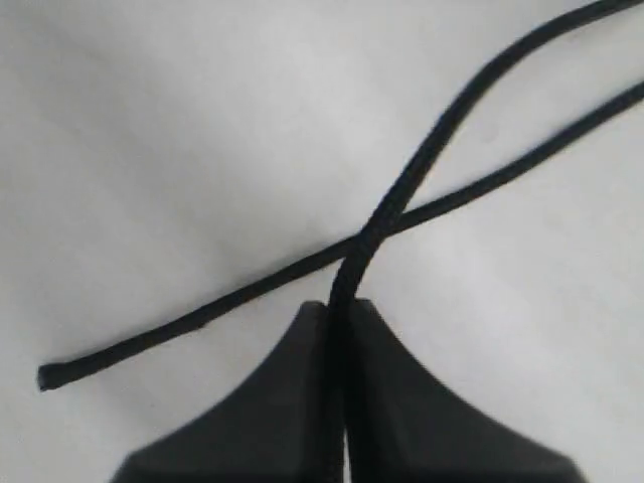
point (x=572, y=162) depth (centimetres)	19.6
point (x=147, y=70) depth (centimetres)	18.5
point (x=191, y=393) depth (centimetres)	19.9
point (x=338, y=168) depth (centimetres)	19.2
point (x=424, y=68) depth (centimetres)	18.9
point (x=342, y=304) depth (centimetres)	12.9
depth reading for point (x=77, y=115) (centimetres)	18.6
